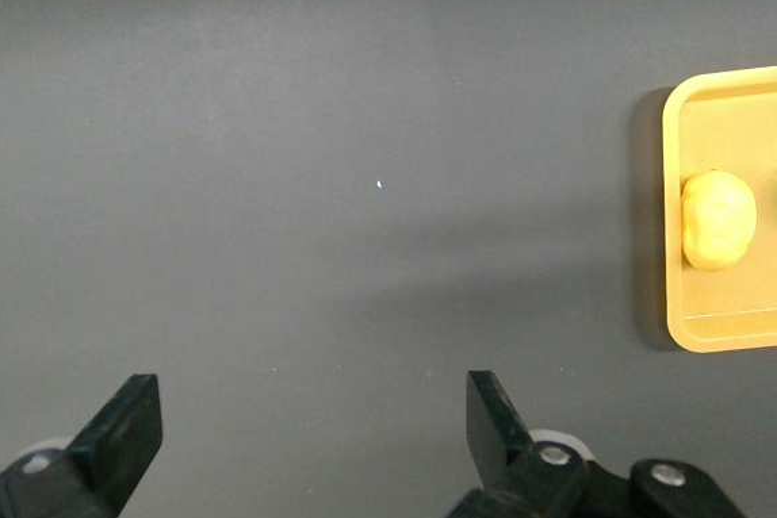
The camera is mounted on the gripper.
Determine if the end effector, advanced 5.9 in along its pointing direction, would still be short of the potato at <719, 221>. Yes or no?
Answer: Yes.
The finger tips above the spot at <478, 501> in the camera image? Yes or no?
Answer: Yes.
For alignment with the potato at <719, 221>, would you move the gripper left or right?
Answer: Right.
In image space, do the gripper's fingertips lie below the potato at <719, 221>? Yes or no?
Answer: Yes.
